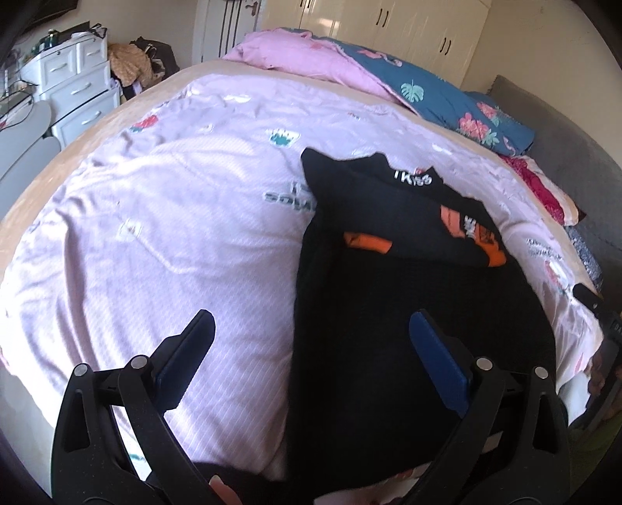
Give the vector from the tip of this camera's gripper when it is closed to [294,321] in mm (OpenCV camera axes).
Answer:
(-12, 24, 55)

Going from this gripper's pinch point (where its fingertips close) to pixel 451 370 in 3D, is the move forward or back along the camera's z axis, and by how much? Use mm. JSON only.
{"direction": "back", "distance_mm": 66}

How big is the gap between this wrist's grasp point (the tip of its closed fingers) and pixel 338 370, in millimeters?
75

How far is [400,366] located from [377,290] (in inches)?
3.05

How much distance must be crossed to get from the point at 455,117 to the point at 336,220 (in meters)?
1.098

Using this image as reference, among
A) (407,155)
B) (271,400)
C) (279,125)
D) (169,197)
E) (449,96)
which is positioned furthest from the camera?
(449,96)

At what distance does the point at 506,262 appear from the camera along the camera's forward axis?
0.306 meters

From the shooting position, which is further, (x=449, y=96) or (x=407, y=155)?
(x=449, y=96)

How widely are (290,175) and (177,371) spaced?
303 mm

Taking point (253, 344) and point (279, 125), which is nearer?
point (253, 344)

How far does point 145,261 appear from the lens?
196 millimetres

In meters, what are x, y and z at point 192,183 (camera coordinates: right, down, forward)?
(-0.155, -0.083, 0.278)

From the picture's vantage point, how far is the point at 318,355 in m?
0.170

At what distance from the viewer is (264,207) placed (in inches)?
11.05

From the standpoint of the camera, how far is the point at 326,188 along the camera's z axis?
0.309 meters

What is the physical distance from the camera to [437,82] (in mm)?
844

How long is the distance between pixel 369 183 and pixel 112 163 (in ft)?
1.339

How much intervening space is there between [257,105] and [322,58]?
29.19 inches

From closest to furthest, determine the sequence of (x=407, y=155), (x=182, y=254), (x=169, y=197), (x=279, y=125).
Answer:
(x=182, y=254)
(x=169, y=197)
(x=279, y=125)
(x=407, y=155)

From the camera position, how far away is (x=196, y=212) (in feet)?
0.821

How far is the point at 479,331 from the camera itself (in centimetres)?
22.2

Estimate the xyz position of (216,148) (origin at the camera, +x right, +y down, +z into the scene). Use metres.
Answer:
(-0.146, -0.153, 0.327)

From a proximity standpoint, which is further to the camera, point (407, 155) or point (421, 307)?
point (407, 155)

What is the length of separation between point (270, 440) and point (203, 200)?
26.0 centimetres

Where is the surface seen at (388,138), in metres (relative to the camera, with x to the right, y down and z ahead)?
(0.195, -0.271, 0.532)

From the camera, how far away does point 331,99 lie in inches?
23.69

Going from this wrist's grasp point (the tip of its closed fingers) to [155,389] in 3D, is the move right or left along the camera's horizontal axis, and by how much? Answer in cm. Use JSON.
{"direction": "left", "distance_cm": 5.0}
